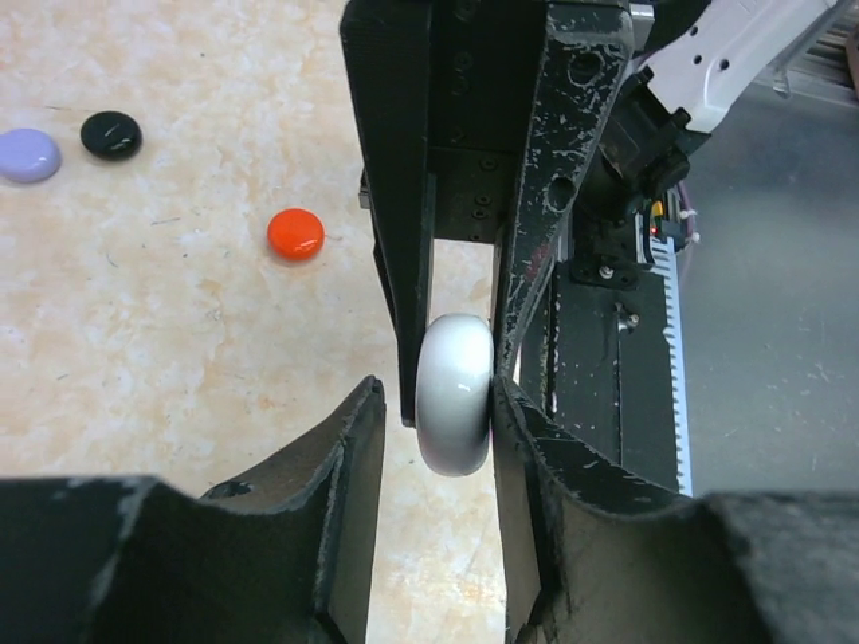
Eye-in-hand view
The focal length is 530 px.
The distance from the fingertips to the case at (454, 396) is 0.5 centimeters.
